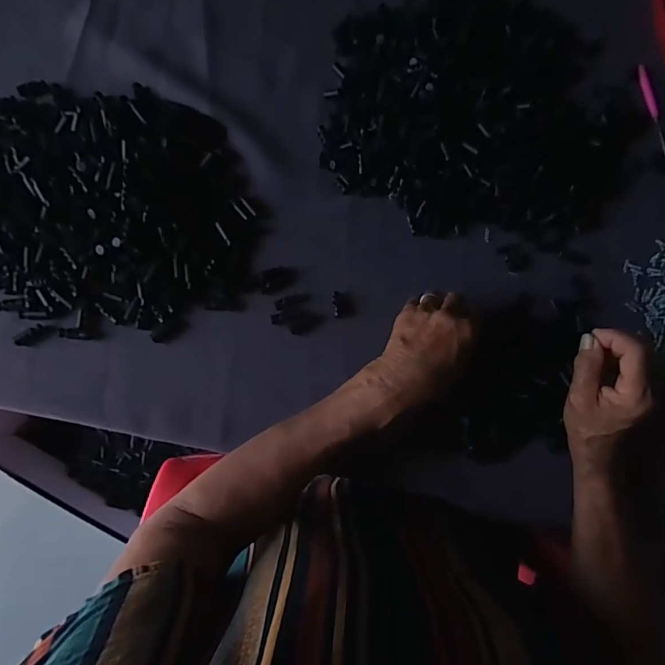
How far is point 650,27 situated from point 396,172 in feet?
1.124

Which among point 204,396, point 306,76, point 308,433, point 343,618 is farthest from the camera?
point 306,76

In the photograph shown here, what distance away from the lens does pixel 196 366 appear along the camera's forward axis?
0.432m

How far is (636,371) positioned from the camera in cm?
32.3

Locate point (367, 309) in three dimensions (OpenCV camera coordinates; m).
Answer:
(0.035, -0.019, 0.435)

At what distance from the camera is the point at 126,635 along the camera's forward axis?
0.721ft

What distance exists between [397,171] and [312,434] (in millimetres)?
264

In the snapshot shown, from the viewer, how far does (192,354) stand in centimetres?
43.4

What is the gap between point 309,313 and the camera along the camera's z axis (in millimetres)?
436

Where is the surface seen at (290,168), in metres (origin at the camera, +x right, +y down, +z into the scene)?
(-0.037, -0.155, 0.473)

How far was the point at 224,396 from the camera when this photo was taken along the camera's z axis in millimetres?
427

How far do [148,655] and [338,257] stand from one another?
340 mm

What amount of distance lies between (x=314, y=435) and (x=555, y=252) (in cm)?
30.8

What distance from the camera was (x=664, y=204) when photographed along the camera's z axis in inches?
18.31

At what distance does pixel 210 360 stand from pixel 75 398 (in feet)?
0.398

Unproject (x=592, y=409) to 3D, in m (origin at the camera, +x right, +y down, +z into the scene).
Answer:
(0.214, 0.064, 0.344)

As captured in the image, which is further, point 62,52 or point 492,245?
point 62,52

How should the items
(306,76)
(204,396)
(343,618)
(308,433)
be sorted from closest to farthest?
(343,618)
(308,433)
(204,396)
(306,76)

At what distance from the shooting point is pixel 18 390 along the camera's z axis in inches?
16.96

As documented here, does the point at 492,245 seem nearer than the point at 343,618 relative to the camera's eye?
No

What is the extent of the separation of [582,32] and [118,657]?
2.171ft

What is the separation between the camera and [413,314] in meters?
0.370

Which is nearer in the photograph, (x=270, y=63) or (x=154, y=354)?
(x=154, y=354)
